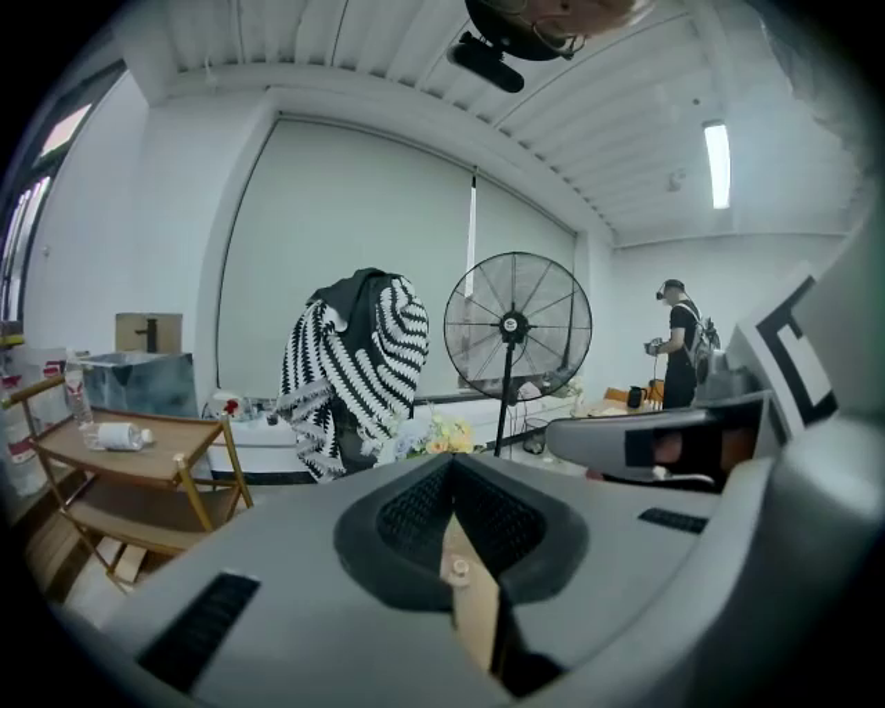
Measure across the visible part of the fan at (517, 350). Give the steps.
Physical size ≈ 72.3 cm
Edge pixels: (454, 290), (558, 388)
Size in the image = √((558 - 454)² + (388 - 290)²) = 143 px
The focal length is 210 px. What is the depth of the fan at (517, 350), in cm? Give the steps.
Distance from the camera = focal length × physical size / size in the image = 210 × 72.3 / 143 = 106.2 cm
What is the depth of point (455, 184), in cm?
147.2
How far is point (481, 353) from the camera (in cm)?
109.2
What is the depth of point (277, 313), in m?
1.037
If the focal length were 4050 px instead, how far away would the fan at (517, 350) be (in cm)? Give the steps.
Distance from the camera = focal length × physical size / size in the image = 4050 × 72.3 / 143 = 2047.7 cm
